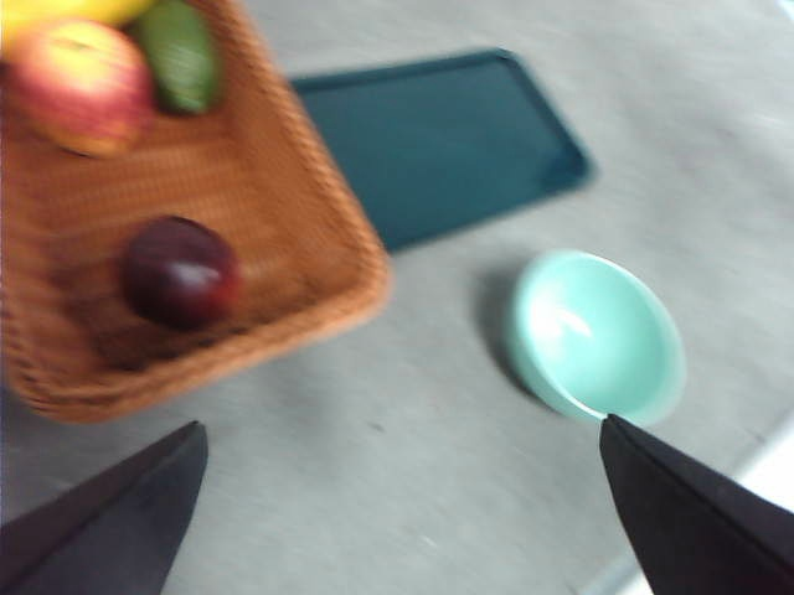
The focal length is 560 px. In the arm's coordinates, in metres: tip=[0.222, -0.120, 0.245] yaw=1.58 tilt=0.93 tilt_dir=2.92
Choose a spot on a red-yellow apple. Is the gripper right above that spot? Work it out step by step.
Red-yellow apple: pixel (81, 79)
Going straight down, the gripper lands at: (289, 555)
Offset right in the picture ≈ -0.148 m
Offset up in the picture ≈ 0.224 m
Picture right, in the arm's axes = (cos(yaw), sin(yaw)) = (cos(1.58), sin(1.58)) = (-0.009, 1.000)
Picture up, in the arm's axes = (-sin(yaw), cos(yaw)) = (-1.000, -0.009)
Move = offset right · picture right + offset up · picture up = -0.148 · (-0.009, 1.000) + 0.224 · (-1.000, -0.009) = (-0.223, -0.150) m
Target = tip + move = (0.222, -0.120) + (-0.223, -0.150) = (-0.001, -0.270) m
Distance to move = √((-0.223)² + (-0.150)²) = 0.269 m
Lined up (within 0.02 m)? 0.269 ≥ 0.02, so no
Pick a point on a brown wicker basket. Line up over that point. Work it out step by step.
Brown wicker basket: pixel (246, 167)
Going straight down, the gripper lands at: (289, 555)
Offset right in the picture ≈ -0.059 m
Offset up in the picture ≈ 0.243 m
Picture right, in the arm's axes = (cos(yaw), sin(yaw)) = (cos(1.58), sin(1.58)) = (-0.009, 1.000)
Picture up, in the arm's axes = (-sin(yaw), cos(yaw)) = (-1.000, -0.009)
Move = offset right · picture right + offset up · picture up = -0.059 · (-0.009, 1.000) + 0.243 · (-1.000, -0.009) = (-0.242, -0.061) m
Target = tip + move = (0.222, -0.120) + (-0.242, -0.061) = (-0.020, -0.181) m
Distance to move = √((-0.242)² + (-0.061)²) = 0.250 m
Lined up before the move (within 0.02 m)? 0.250 ≥ 0.02, so no
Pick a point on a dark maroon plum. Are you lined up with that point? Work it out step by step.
Dark maroon plum: pixel (180, 269)
Going straight down, the gripper lands at: (289, 555)
Offset right in the picture ≈ -0.077 m
Offset up in the picture ≈ 0.123 m
Picture right, in the arm's axes = (cos(yaw), sin(yaw)) = (cos(1.58), sin(1.58)) = (-0.009, 1.000)
Picture up, in the arm's axes = (-sin(yaw), cos(yaw)) = (-1.000, -0.009)
Move = offset right · picture right + offset up · picture up = -0.077 · (-0.009, 1.000) + 0.123 · (-1.000, -0.009) = (-0.122, -0.078) m
Target = tip + move = (0.222, -0.120) + (-0.122, -0.078) = (0.100, -0.198) m
Distance to move = √((-0.122)² + (-0.078)²) = 0.145 m
Lined up (within 0.02 m)? 0.145 ≥ 0.02, so no
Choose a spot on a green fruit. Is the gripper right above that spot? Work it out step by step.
Green fruit: pixel (171, 31)
Going straight down, the gripper lands at: (289, 555)
Offset right in the picture ≈ -0.113 m
Offset up in the picture ≈ 0.290 m
Picture right, in the arm's axes = (cos(yaw), sin(yaw)) = (cos(1.58), sin(1.58)) = (-0.009, 1.000)
Picture up, in the arm's axes = (-sin(yaw), cos(yaw)) = (-1.000, -0.009)
Move = offset right · picture right + offset up · picture up = -0.113 · (-0.009, 1.000) + 0.290 · (-1.000, -0.009) = (-0.289, -0.116) m
Target = tip + move = (0.222, -0.120) + (-0.289, -0.116) = (-0.067, -0.236) m
Distance to move = √((-0.289)² + (-0.116)²) = 0.311 m
Lined up (within 0.02 m)? 0.311 ≥ 0.02, so no
